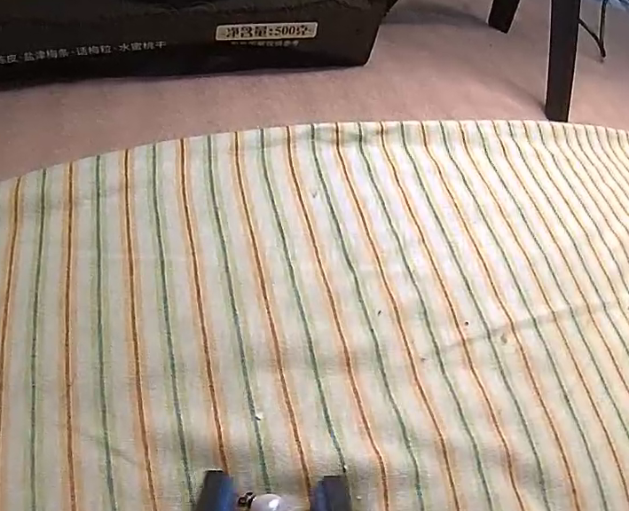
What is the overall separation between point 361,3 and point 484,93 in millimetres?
81

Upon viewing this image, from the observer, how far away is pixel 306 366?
0.139 m

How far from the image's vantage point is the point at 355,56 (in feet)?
0.841

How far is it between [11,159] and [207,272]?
0.092m

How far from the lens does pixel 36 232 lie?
0.498ft

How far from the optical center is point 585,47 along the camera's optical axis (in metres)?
0.370

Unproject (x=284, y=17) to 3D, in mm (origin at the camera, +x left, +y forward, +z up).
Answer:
(11, 226, 106)

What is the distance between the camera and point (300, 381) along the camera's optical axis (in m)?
0.136

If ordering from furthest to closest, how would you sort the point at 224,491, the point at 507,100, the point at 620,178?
the point at 507,100 → the point at 620,178 → the point at 224,491

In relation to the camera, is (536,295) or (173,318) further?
(536,295)

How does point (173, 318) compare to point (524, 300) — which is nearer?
point (173, 318)

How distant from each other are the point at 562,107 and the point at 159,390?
0.849 ft

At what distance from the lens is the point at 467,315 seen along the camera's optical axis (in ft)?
0.524

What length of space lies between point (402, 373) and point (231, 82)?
5.94 inches

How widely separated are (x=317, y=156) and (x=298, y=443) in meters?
0.108

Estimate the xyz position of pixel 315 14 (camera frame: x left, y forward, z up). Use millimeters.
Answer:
(-2, 230, 109)

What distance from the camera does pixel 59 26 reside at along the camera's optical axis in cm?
19.6

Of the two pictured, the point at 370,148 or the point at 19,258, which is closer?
the point at 19,258

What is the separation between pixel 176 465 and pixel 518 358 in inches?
3.99

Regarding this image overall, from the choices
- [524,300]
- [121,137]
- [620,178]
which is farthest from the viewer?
[620,178]

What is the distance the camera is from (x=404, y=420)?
5.26 inches

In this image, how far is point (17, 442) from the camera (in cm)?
10.9

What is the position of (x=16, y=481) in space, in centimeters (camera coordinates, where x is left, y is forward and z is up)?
(6.8, 10.3, -4.9)
